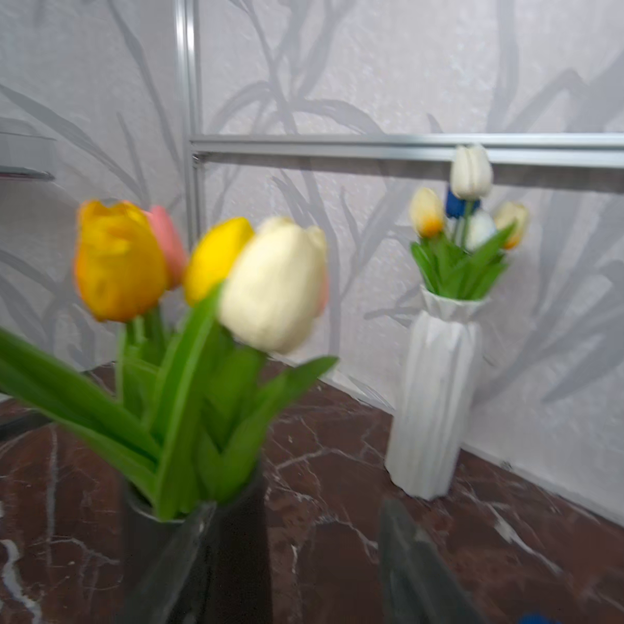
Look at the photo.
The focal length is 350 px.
If you subtract the horizontal image position of the black vase at (229, 586) from that of the white vase at (447, 334), measured from the left edge, is the result positive?
yes
If the black vase at (229, 586) and the white vase at (447, 334) are sorted by x with reverse=False, which ends up last, the black vase at (229, 586) or the white vase at (447, 334)?
the white vase
Lowering the maximum range of a depth filter until one of the white vase at (447, 334) or the black vase at (229, 586) is dropped, which goes first?
the white vase
First claim: the white vase at (447, 334) is closer to the camera than the black vase at (229, 586). Second claim: the black vase at (229, 586) is closer to the camera than the white vase at (447, 334). Which should be accepted, the first claim or the second claim?
the second claim
If this picture were rotated 90 degrees counterclockwise, which of the white vase at (447, 334) or the black vase at (229, 586) would be further left?
the white vase
